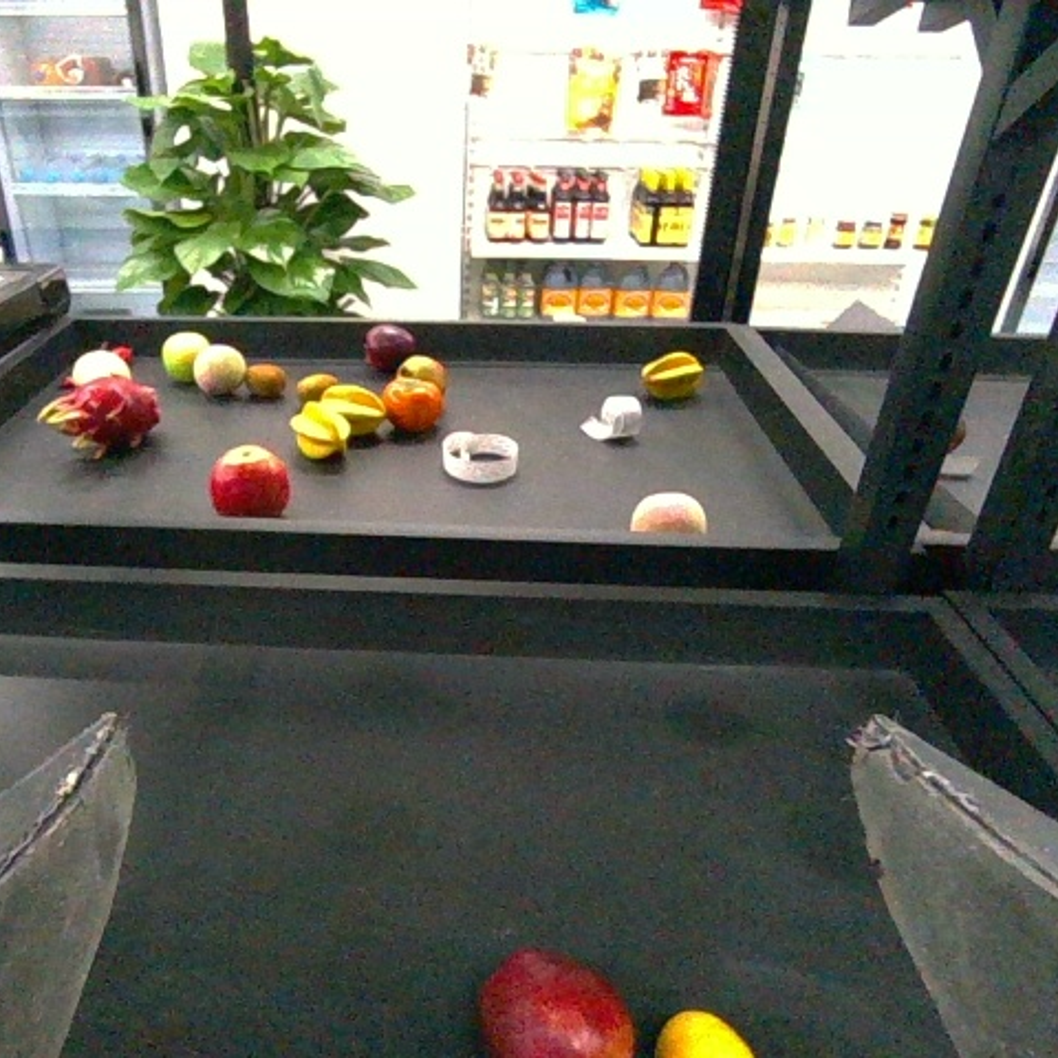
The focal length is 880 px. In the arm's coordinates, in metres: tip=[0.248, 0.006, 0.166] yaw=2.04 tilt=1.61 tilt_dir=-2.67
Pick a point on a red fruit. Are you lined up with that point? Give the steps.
Red fruit: at (554, 1008)
Going straight down, the gripper lands: below the picture
Offset right in the picture ≈ 0.067 m
Offset up in the picture ≈ 0.221 m
Picture right, in the arm's axes = (cos(yaw), sin(yaw)) = (cos(2.04), sin(2.04)) = (-0.452, 0.892)
Picture up, in the arm's axes = (-sin(yaw), cos(yaw)) = (-0.892, -0.452)
Move = offset right * picture right + offset up * picture up = 0.067 * (-0.452, 0.892) + 0.221 * (-0.892, -0.452) = (-0.227, -0.040) m
New position = tip + move = (0.248, 0.006) + (-0.227, -0.040) = (0.021, -0.034) m
Distance to move = sqrt((-0.227)^2 + (-0.040)^2) = 0.230 m
Lined up (within 0.02 m)? 0.230 >= 0.02, so no
